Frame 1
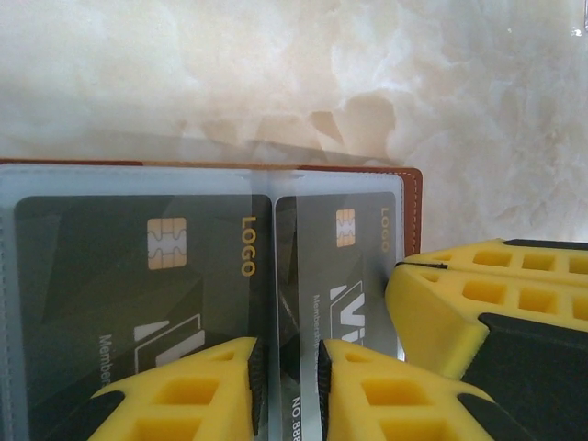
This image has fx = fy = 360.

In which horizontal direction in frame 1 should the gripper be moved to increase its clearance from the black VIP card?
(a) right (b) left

a

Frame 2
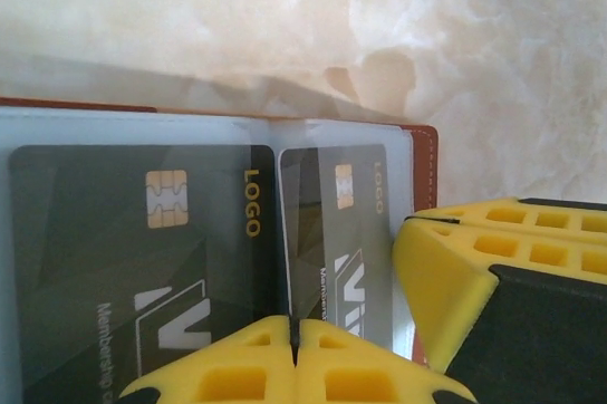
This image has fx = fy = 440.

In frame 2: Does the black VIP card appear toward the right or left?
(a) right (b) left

b

